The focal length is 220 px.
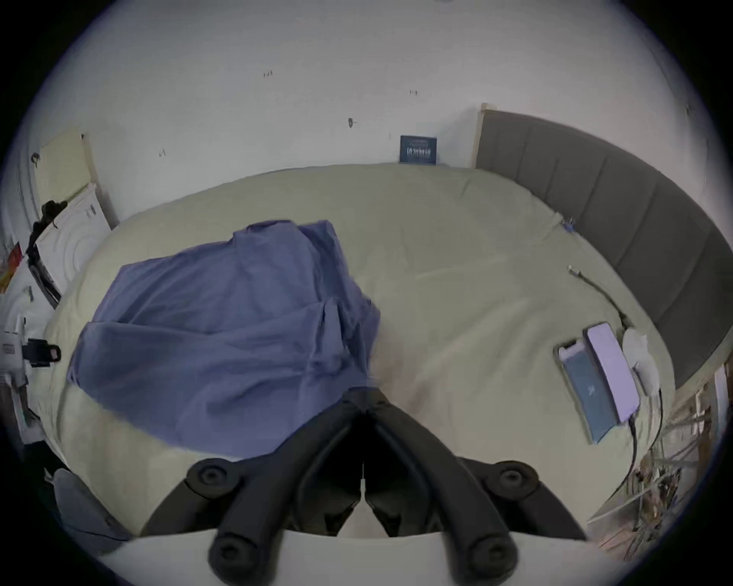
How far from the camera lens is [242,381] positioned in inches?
6.87

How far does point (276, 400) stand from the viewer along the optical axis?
0.172 meters

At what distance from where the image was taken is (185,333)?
0.210 meters

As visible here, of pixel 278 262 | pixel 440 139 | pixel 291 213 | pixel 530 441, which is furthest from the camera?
pixel 440 139

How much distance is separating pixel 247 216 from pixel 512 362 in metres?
0.577

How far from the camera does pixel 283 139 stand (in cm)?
74.6

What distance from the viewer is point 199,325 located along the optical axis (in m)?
0.224

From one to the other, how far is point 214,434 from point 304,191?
1.913 feet

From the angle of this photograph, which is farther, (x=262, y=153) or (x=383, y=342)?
(x=262, y=153)

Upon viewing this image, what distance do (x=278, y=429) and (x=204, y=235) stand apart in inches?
18.20

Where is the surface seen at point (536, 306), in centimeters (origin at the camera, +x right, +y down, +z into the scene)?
(24.1, 1.9, 24.8)

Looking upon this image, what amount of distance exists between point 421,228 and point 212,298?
0.358m

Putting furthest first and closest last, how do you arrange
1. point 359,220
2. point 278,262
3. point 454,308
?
point 359,220, point 278,262, point 454,308

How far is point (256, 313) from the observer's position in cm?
23.8

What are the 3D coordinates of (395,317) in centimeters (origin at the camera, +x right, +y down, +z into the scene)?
(3.3, 2.8, 24.5)

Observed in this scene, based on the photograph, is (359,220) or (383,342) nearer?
(383,342)

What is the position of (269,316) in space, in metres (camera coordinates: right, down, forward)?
(-0.112, 0.027, 0.233)

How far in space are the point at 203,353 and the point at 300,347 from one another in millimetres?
112

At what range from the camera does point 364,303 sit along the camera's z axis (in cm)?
24.3

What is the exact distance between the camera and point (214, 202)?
22.84 inches

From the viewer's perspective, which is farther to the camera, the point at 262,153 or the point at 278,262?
the point at 262,153

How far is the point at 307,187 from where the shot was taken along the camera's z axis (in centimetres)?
57.5

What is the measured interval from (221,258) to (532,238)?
0.582 metres
